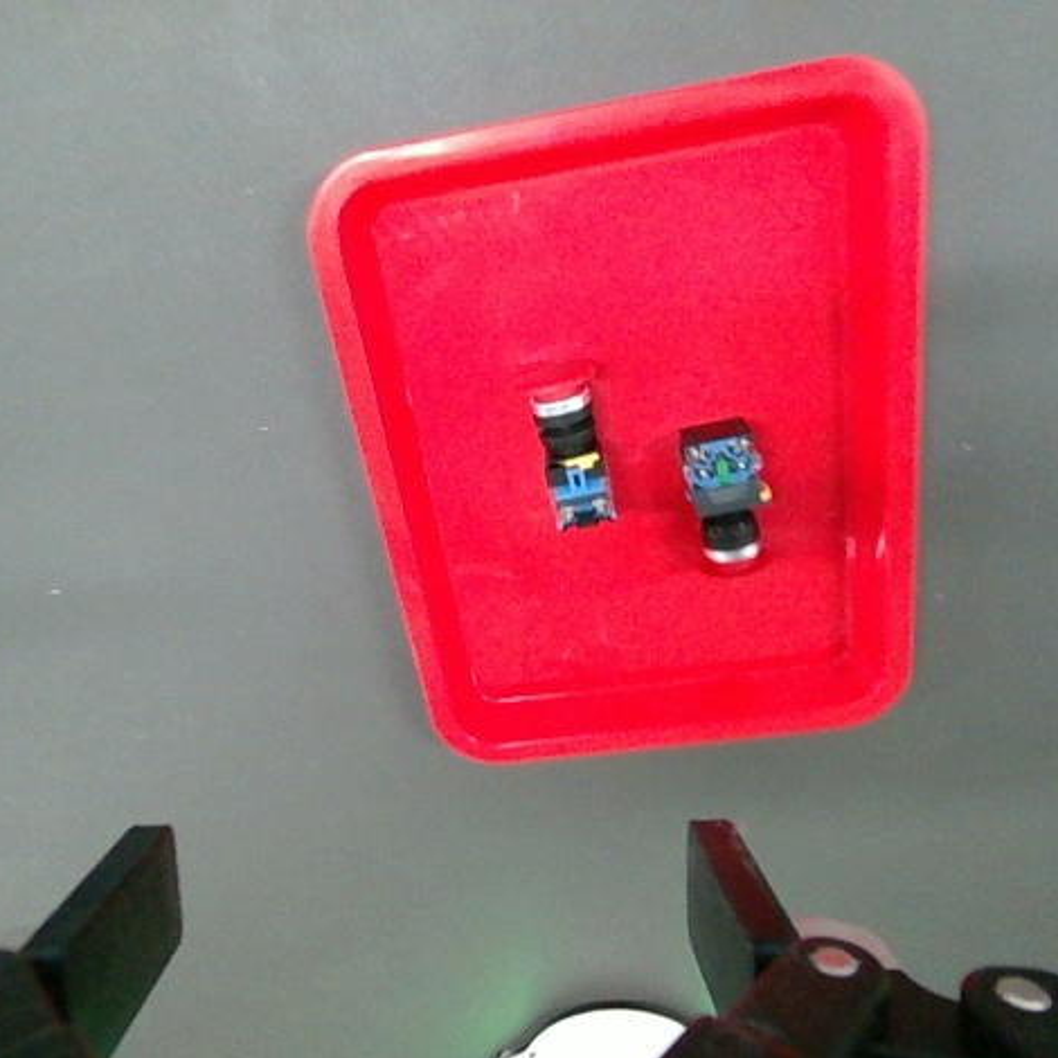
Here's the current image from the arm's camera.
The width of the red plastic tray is 26.4 centimetres.
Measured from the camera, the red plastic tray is 40.6 centimetres away.
